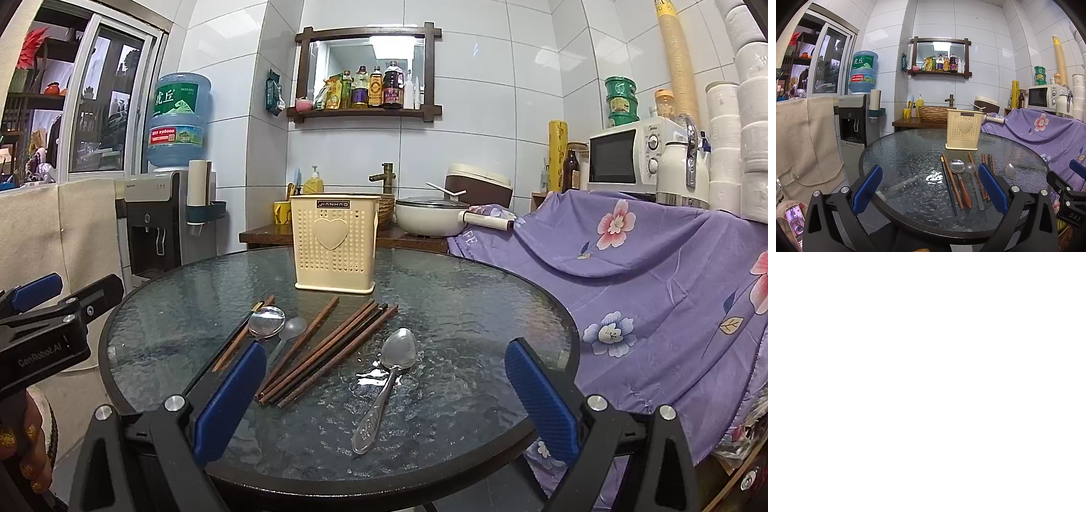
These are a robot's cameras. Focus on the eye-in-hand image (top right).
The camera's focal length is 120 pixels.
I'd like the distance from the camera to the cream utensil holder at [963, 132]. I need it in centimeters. 45.0 cm
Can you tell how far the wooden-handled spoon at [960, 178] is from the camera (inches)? 10.4 in
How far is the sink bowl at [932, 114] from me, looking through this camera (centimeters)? 104.3 cm
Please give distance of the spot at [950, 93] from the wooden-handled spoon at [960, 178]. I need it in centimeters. 127.9 cm
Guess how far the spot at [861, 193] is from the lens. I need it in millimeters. 68 mm
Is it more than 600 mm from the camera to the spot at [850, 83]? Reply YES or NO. YES
